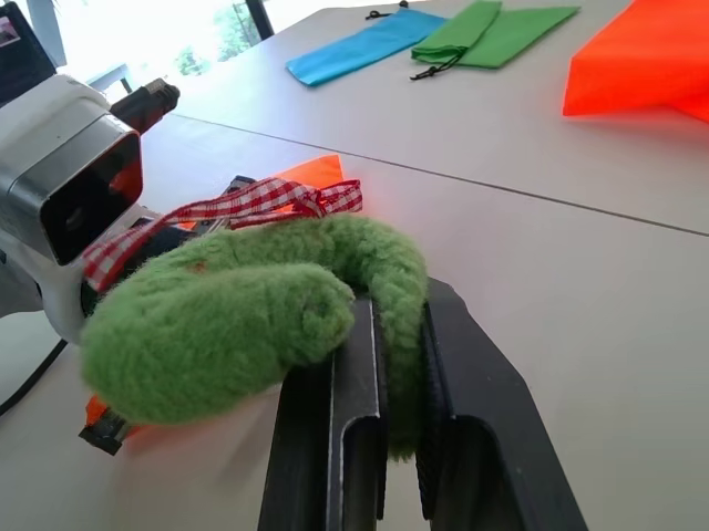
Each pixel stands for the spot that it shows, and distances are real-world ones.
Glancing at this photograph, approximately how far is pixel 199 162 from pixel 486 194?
345 millimetres

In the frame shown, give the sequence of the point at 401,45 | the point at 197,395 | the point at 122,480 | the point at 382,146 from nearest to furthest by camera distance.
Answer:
the point at 197,395 → the point at 122,480 → the point at 382,146 → the point at 401,45

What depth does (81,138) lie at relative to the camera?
0.130m

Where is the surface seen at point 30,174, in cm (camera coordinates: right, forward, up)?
(-8.8, 11.9, 2.5)

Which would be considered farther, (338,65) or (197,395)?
(338,65)

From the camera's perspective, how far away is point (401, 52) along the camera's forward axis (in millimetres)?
536

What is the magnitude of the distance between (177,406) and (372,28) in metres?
0.671

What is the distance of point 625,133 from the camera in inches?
11.59

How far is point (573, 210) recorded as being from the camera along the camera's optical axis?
10.18 inches

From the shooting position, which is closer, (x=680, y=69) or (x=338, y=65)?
(x=680, y=69)

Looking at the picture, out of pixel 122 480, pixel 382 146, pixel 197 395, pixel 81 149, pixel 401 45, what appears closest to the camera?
pixel 197 395

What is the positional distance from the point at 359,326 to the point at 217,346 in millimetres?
21

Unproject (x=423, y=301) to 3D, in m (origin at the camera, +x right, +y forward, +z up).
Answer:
(0.013, 0.075, -0.006)

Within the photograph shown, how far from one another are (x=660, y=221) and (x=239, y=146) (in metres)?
0.407

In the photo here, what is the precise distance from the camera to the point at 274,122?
1.678 ft

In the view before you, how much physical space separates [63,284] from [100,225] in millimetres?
41

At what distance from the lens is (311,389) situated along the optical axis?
0.194ft

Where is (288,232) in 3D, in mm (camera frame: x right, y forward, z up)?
(-13, 94, 7)

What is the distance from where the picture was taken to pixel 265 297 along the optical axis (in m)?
0.061

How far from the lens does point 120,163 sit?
142 mm

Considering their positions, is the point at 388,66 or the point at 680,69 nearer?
the point at 680,69

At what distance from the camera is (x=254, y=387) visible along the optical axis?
62 mm

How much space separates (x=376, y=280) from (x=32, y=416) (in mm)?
321
